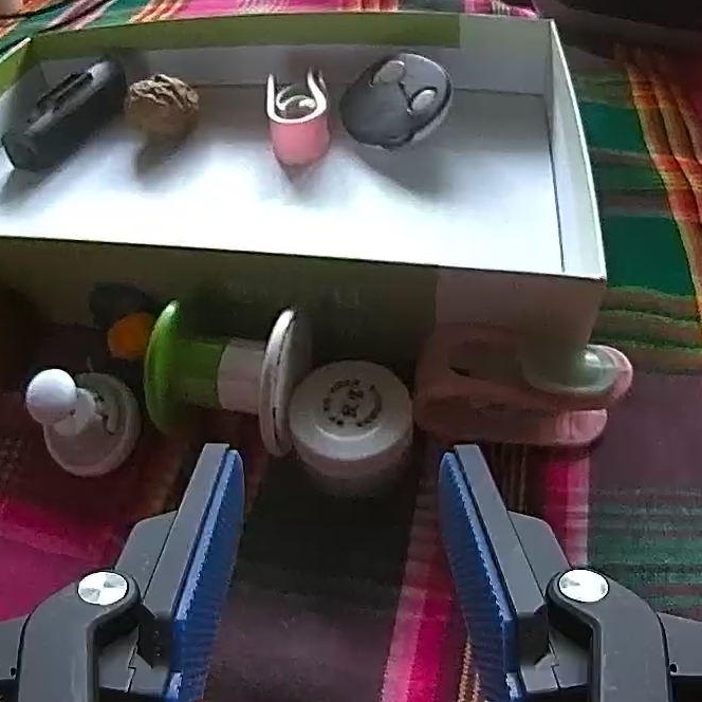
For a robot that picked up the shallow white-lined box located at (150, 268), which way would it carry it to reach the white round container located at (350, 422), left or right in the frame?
right
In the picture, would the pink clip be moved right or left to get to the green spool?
left
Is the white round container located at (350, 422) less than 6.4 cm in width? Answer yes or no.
yes
